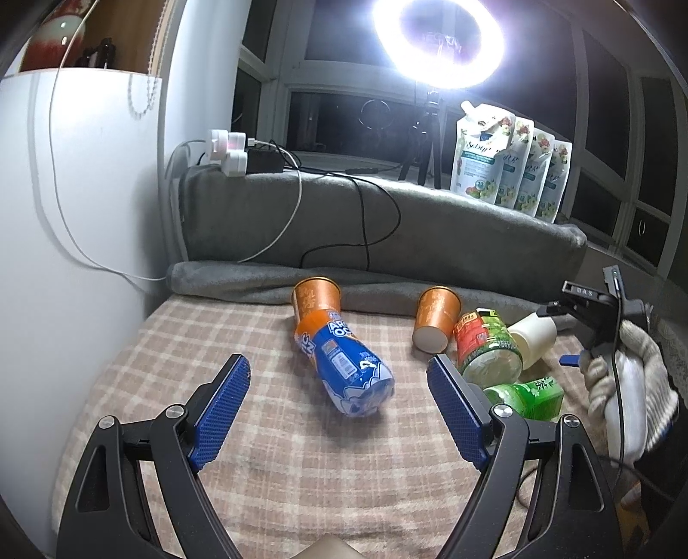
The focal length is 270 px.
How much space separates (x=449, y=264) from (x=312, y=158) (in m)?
0.875

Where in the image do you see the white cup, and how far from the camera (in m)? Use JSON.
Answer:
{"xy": [533, 336], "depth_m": 0.301}

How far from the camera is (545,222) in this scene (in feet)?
1.345

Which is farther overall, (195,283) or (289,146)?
(289,146)

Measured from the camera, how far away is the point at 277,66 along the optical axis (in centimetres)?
79.7

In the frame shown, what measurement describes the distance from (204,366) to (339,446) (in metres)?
0.187

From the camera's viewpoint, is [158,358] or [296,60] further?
[296,60]

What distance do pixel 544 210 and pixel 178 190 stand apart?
0.787 metres

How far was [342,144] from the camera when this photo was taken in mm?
1063

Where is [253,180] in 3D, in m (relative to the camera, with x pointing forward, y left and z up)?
(0.381, 0.134, 0.167)

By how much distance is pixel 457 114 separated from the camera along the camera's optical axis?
0.900m

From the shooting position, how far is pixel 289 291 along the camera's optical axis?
1.361 ft

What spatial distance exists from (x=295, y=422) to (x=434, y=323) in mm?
215

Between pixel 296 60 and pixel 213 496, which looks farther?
pixel 296 60

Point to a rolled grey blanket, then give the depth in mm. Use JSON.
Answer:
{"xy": [344, 240], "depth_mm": 422}

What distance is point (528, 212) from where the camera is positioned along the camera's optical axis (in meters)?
0.489

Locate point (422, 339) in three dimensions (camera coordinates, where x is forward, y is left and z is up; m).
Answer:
(0.350, -0.115, -0.073)

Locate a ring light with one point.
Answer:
(438, 38)

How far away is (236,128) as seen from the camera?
0.842 metres

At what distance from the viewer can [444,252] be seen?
424mm
